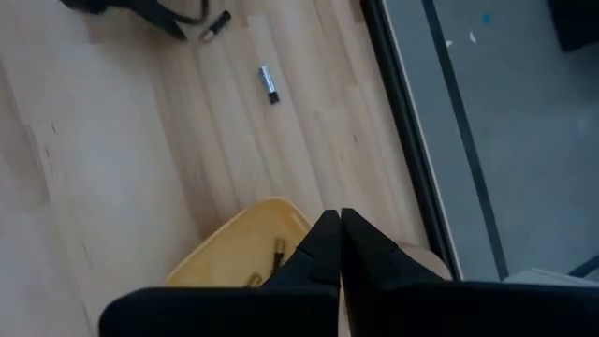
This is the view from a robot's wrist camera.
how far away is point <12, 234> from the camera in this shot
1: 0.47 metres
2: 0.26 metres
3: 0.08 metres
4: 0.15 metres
2: 0.26 metres
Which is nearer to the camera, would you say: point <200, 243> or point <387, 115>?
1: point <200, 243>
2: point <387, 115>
1: point <200, 243>
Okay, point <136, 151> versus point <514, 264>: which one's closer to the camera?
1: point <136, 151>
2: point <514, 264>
1: point <136, 151>
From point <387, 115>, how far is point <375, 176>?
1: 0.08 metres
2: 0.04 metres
1: 0.08 metres
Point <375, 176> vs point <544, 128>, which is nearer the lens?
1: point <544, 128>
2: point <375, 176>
2: point <375, 176>
